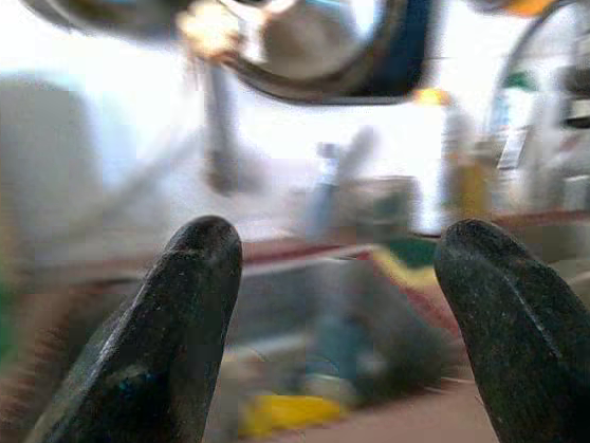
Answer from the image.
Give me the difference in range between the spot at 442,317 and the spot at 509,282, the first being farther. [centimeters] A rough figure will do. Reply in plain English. 39 centimeters, approximately.
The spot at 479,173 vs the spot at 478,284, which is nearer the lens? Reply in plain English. The spot at 478,284 is closest.
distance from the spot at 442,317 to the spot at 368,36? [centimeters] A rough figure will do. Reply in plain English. Best guess: 37 centimeters.
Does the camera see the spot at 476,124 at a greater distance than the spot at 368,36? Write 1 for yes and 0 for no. 1
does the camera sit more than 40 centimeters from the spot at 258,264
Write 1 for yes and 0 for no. 1
